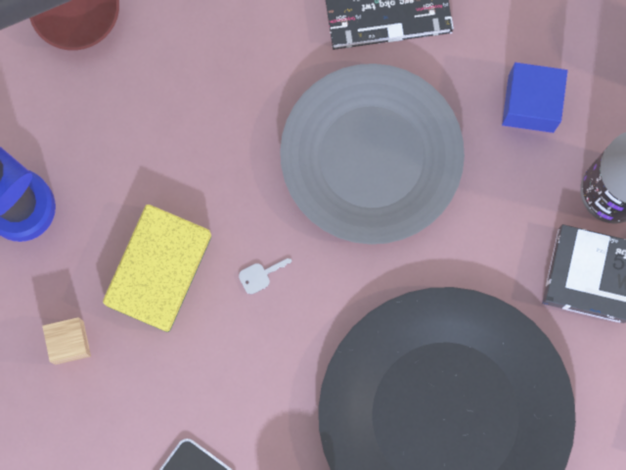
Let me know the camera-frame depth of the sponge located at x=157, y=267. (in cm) About 161cm.
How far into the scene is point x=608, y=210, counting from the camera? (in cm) About 159cm.
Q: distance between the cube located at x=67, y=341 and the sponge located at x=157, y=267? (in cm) About 11cm.
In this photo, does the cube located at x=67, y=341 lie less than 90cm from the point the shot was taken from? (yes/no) No.
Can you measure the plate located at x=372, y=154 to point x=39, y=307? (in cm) About 37cm.
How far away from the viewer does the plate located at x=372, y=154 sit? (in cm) About 165cm.
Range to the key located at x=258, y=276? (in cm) About 163cm.
